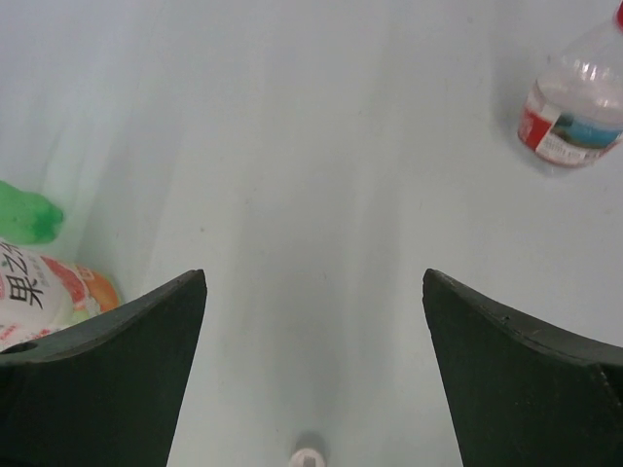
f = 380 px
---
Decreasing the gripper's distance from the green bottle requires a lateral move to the left.
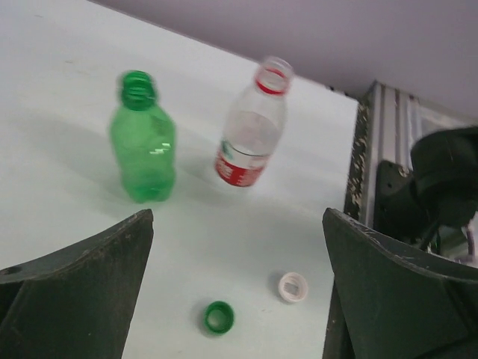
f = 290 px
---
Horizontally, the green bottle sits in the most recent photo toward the left.
